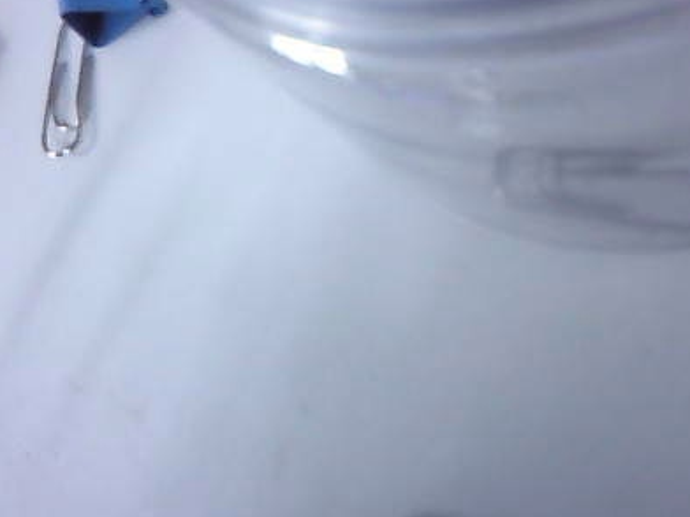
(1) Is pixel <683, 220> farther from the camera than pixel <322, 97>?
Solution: no
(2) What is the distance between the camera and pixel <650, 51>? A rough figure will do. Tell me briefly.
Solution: Along the camera's viewing axis, pixel <650, 51> is 102 mm out.
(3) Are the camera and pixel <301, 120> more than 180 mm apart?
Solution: no
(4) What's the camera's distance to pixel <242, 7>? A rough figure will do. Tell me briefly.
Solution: The distance from the camera to pixel <242, 7> is 134 mm.
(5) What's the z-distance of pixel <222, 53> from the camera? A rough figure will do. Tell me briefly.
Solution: Pixel <222, 53> is at a depth of 136 mm.
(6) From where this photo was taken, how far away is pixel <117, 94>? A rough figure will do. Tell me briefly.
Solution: The camera depth at pixel <117, 94> is 144 mm.
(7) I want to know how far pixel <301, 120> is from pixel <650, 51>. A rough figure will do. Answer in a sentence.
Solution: Pixel <650, 51> lies at a distance from pixel <301, 120> of about 53 mm.
